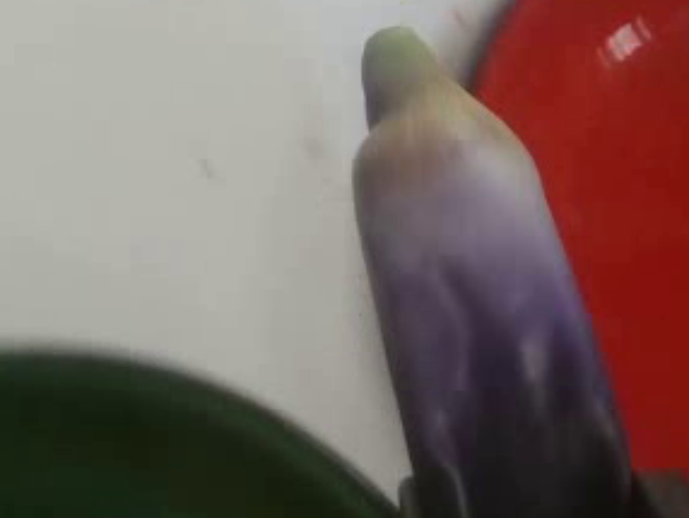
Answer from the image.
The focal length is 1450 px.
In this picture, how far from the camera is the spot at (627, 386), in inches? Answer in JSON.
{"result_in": 14.8}
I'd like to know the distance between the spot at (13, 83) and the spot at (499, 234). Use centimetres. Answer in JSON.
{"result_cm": 24.1}
